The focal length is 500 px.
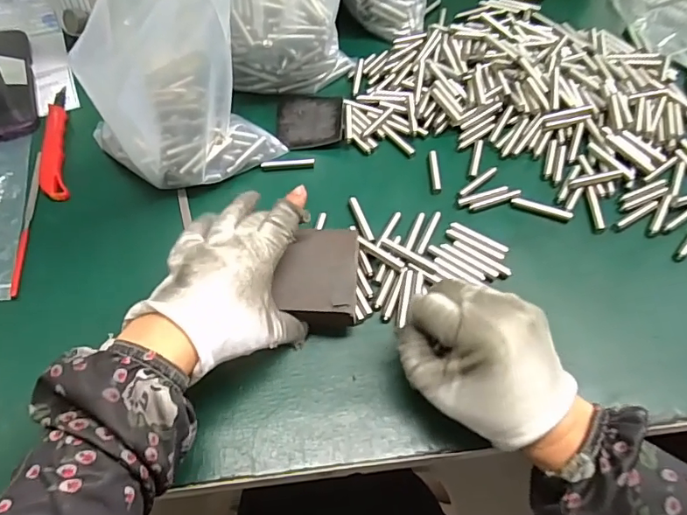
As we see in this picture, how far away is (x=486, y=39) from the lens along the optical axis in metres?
0.556

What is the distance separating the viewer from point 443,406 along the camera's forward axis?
0.991 feet

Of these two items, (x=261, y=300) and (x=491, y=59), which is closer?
(x=261, y=300)

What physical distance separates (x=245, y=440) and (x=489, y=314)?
171 mm

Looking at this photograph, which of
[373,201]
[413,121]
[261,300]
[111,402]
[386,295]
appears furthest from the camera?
[413,121]

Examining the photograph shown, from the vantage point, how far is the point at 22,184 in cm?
43.0

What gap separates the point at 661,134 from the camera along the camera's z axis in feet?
1.630

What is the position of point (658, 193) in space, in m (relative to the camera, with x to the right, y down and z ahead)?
(0.270, -0.055, 0.460)

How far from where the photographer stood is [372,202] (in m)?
0.447

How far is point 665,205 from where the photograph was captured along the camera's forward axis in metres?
0.455

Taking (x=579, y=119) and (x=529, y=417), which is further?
(x=579, y=119)

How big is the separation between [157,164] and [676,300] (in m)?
0.424

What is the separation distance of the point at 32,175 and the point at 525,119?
469mm

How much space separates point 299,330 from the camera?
0.351 m

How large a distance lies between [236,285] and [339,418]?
113 mm

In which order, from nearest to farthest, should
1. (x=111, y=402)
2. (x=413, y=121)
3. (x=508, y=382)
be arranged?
(x=111, y=402) → (x=508, y=382) → (x=413, y=121)

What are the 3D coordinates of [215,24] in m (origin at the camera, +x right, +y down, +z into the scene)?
(-0.088, -0.160, 0.337)

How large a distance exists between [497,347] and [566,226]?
0.205m

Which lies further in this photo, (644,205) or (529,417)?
(644,205)

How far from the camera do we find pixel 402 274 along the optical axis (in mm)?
393

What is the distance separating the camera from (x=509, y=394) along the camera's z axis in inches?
11.27

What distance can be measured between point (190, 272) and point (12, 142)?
29.9 cm

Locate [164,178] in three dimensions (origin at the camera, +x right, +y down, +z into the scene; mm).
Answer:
(-155, -68, 420)
